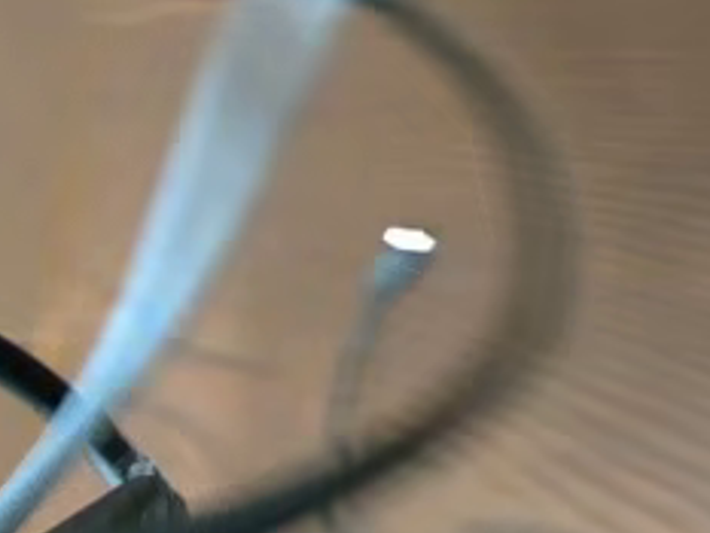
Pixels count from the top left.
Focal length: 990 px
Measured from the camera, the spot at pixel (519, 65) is 31.6 cm away.
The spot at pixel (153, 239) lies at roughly 65.0 cm from the camera.
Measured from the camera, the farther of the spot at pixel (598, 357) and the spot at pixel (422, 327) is the spot at pixel (422, 327).
